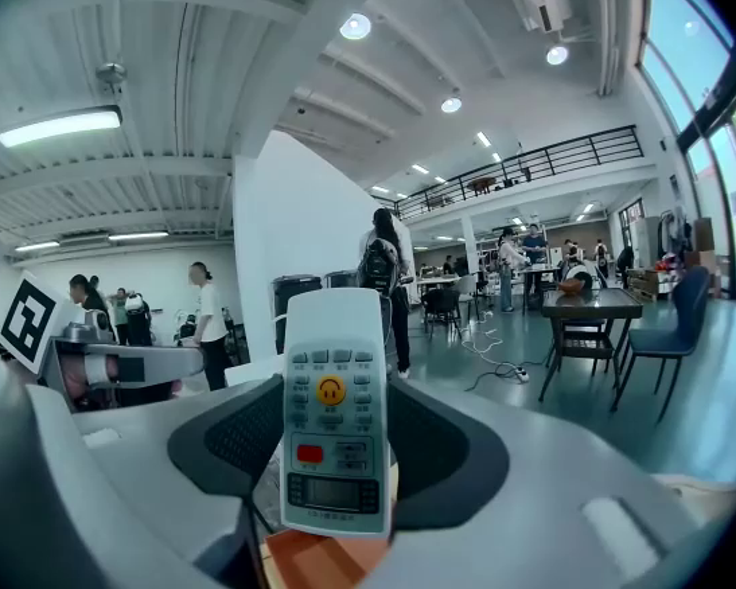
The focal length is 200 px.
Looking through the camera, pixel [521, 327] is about 97 in away.
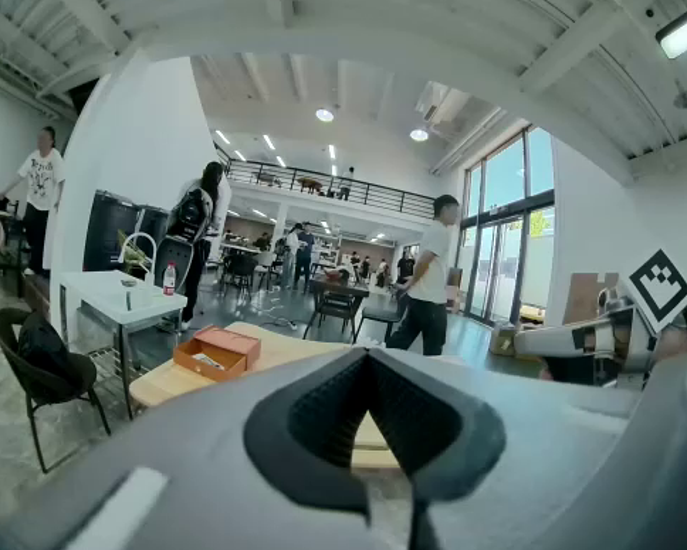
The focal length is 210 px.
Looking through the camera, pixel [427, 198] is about 244 in away.
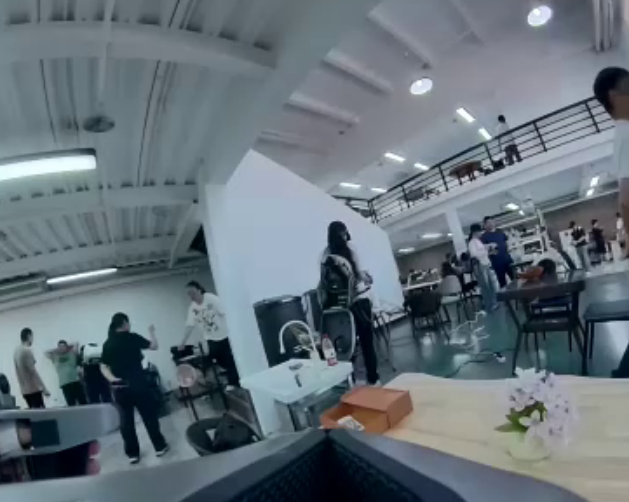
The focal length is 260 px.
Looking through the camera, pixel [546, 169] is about 164 in away.
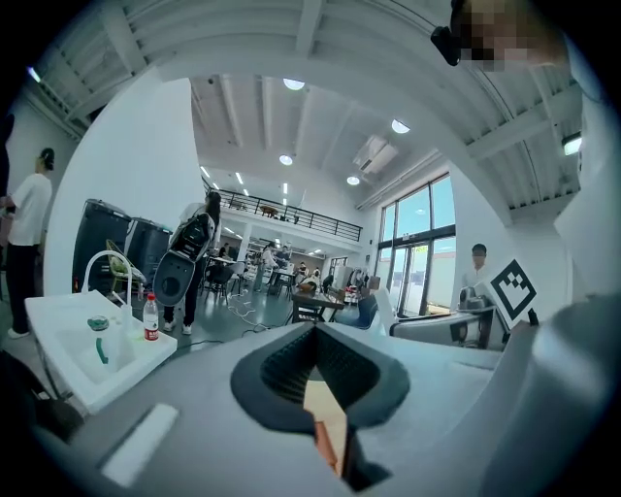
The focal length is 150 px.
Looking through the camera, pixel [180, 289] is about 39 in away.
